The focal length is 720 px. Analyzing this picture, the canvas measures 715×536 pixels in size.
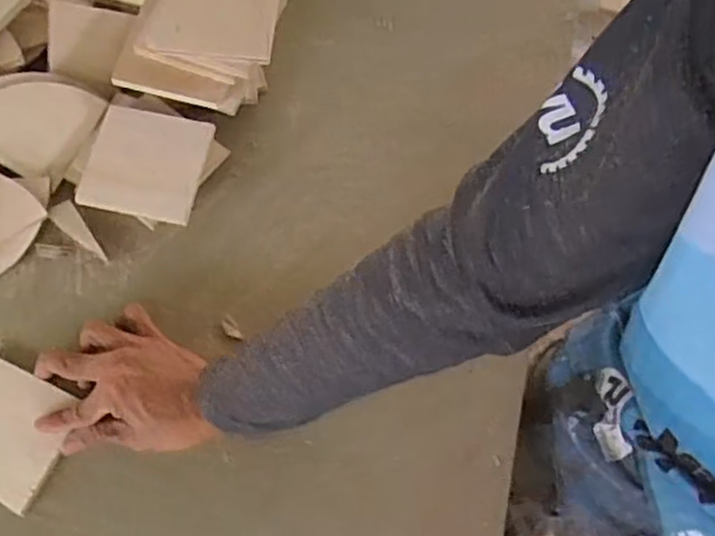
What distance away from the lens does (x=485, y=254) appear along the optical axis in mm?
375

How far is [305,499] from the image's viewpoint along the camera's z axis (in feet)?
1.902

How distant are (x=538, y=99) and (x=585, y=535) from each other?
0.389m

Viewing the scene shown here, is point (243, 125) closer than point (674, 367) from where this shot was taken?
No

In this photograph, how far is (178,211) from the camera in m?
0.626

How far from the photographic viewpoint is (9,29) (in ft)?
2.092

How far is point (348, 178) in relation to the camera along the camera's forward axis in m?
0.688

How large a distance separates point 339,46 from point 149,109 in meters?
0.197

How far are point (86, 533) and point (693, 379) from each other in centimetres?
44.8

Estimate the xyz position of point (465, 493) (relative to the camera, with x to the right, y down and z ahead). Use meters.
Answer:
(0.085, 0.182, 0.582)

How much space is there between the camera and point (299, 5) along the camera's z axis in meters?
0.740

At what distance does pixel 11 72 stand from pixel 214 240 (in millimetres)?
235

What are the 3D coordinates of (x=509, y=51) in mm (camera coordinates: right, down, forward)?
(145, -209, 716)

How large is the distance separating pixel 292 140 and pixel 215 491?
32.9 centimetres

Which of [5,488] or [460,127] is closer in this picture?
[5,488]

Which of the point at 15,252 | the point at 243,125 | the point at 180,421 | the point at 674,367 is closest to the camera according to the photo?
the point at 674,367

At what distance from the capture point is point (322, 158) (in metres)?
0.691

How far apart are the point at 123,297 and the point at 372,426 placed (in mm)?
240

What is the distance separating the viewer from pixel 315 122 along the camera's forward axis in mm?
698

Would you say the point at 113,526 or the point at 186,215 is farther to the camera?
the point at 186,215

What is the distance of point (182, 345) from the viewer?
58.6 cm

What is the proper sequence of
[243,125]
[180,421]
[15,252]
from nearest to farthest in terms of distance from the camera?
[180,421] < [15,252] < [243,125]

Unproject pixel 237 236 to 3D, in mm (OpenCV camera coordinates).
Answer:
(-111, -28, 654)
